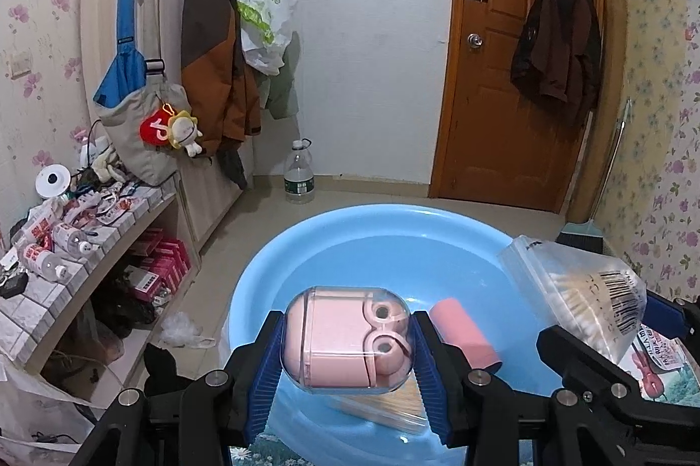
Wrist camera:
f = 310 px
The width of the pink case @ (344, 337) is 0.043 m.
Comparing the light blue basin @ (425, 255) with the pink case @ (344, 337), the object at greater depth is the light blue basin.
